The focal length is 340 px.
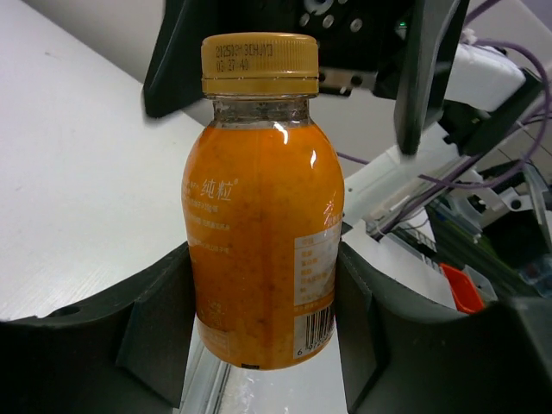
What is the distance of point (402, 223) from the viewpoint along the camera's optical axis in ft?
3.61

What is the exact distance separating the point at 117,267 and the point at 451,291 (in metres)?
0.97

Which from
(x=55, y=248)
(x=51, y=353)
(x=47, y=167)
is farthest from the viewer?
(x=47, y=167)

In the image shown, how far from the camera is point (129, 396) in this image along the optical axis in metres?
0.08

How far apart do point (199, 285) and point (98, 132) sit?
22.07 inches

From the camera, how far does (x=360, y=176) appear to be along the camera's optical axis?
52.4cm

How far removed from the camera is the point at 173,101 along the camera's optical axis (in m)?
0.14

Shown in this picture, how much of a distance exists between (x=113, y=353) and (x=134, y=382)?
0.048ft

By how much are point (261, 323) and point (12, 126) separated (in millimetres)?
558

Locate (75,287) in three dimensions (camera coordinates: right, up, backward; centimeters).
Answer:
(-24.4, -9.2, -40.2)

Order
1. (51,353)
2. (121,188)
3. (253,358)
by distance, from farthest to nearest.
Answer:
1. (121,188)
2. (253,358)
3. (51,353)

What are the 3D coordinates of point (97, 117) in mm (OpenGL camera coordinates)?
(-325, 169, -602)

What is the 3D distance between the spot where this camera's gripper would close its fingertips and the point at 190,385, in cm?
34.1

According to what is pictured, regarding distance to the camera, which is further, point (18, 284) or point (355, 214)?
point (355, 214)

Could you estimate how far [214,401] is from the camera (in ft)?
1.36

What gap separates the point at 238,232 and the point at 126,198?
0.48 meters

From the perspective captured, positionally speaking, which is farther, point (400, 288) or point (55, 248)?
point (55, 248)

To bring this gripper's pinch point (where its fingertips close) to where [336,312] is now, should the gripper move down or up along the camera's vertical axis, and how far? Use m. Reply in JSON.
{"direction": "down", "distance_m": 0.022}

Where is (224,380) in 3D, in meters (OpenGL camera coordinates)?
(-0.070, -0.221, -0.438)

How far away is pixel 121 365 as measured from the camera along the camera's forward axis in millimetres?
74

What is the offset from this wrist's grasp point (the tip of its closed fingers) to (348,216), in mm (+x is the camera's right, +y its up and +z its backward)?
(118, 9, -387)

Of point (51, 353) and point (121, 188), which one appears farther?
point (121, 188)

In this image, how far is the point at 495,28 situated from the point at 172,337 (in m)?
0.80

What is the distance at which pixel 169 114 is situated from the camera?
0.14m

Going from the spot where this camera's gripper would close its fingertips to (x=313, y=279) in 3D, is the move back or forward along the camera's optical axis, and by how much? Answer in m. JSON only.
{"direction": "back", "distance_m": 0.031}

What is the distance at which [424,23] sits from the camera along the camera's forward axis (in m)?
0.12

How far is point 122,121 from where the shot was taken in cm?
63.5
